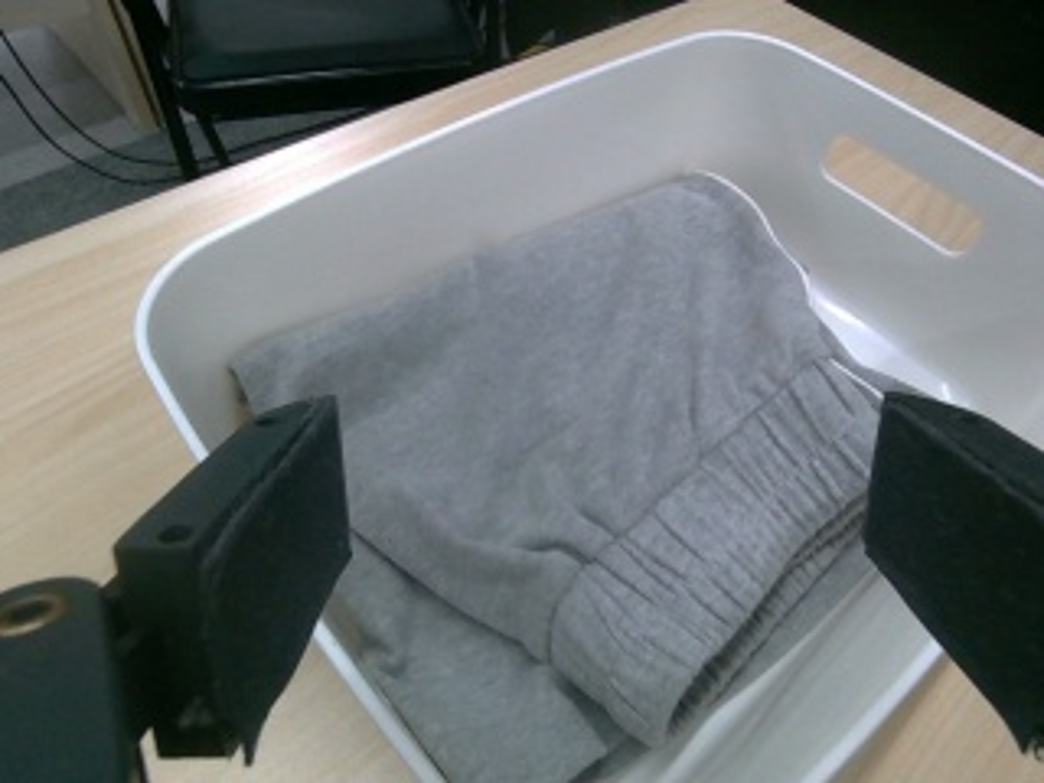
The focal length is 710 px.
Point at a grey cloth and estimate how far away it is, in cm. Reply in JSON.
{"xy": [608, 415], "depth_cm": 23.8}
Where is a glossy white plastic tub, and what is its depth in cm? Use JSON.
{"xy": [1016, 318], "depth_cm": 27.2}
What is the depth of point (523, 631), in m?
0.21
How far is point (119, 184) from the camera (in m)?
1.31
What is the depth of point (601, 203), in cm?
31.8
